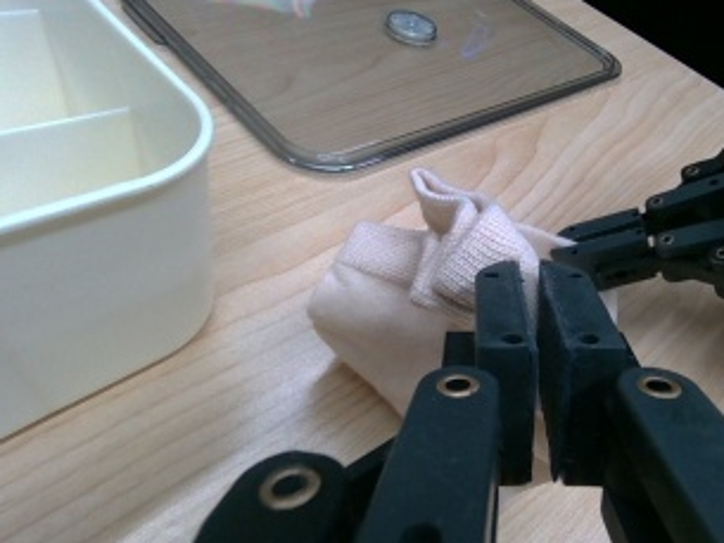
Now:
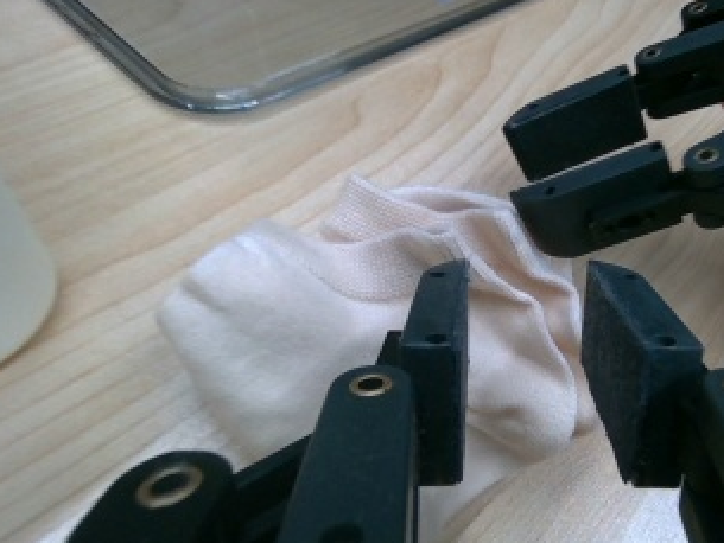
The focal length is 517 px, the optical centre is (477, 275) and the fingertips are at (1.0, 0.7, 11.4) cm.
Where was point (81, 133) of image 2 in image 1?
[220, 179]
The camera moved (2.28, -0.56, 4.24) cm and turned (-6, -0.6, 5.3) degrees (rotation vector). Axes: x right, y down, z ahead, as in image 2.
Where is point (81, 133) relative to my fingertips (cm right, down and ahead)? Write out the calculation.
Match in image 1: (220, 179)
Lens distortion: small
Corrected for the turn = (220, 179) rotated by (6, 0.6, -5.3) degrees = (211, 147)
Parallax in x = 211 − 81 = 130 px
Pixels from centre = 211 − 477 = -266 px
Depth = (focal length × move right − pixels from centre × move ahead) / parallax = (517 × 2.28 − (-266) × 4.24) / 130 = (1178.76 − (-1127.84)) / 130 = 2306.6 / 130 = 17.7 cm
Right of the camera ≈ -13.7 cm
Down from the camera ≈ -5.0 cm
From the fingertips = (right, down, depth) − fingertips = (-13.7, -5.0, 17.7) − (1.0, 0.7, 11.4) = (-14.7, -5.7, 6.3) cm
Would the fingertips close on that exact spot? no
